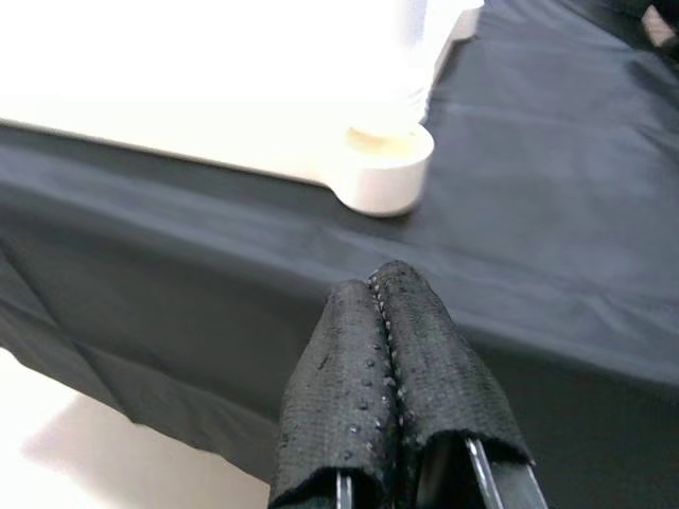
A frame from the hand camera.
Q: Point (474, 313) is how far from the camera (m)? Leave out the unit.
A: 0.181
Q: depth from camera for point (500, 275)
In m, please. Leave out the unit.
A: 0.197
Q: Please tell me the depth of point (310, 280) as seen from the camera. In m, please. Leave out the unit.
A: 0.203
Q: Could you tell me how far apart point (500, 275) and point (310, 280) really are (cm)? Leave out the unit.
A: 8.8
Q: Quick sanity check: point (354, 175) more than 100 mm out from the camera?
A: Yes.
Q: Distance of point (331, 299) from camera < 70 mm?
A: No.
